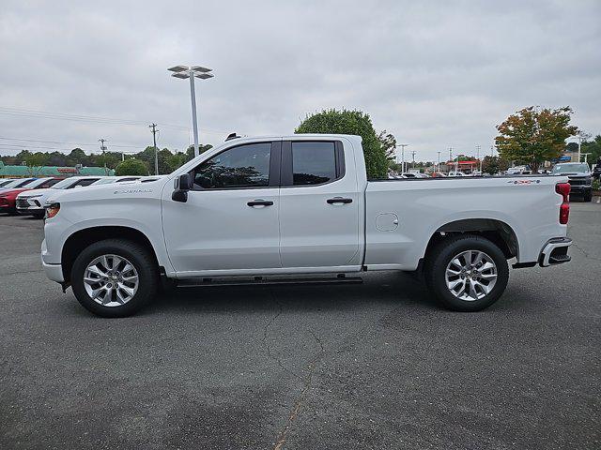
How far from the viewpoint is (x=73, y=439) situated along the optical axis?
2.65 m

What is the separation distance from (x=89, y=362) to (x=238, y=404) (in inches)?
62.1

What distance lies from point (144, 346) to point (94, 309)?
3.64 ft

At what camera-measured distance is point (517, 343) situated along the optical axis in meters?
3.99

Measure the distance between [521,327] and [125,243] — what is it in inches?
171

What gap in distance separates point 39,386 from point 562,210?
5363 mm

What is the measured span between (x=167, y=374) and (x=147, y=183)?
2266mm

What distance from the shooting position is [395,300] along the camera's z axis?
543 cm

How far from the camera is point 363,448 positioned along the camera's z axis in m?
2.53

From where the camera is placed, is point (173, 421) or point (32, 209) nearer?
point (173, 421)

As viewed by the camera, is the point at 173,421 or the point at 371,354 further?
the point at 371,354

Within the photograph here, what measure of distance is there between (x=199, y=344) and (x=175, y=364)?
43 cm

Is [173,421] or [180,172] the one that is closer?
[173,421]

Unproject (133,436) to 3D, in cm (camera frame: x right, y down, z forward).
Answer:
(-104, 132, 267)

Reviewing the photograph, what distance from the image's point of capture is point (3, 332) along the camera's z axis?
4.48 metres

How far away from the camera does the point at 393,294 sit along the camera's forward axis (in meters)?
5.70

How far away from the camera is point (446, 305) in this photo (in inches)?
193

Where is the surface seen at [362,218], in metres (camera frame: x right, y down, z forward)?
(0.70, -0.07, 4.80)

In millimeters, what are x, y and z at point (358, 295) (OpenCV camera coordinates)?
(761, 935, 5656)

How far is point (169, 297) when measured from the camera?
5.69m

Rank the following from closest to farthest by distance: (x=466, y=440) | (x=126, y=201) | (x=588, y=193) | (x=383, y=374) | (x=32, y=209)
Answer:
(x=466, y=440)
(x=383, y=374)
(x=126, y=201)
(x=32, y=209)
(x=588, y=193)

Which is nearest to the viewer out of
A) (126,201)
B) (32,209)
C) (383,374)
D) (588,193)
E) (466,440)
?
(466,440)

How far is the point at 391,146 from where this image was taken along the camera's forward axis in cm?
6000
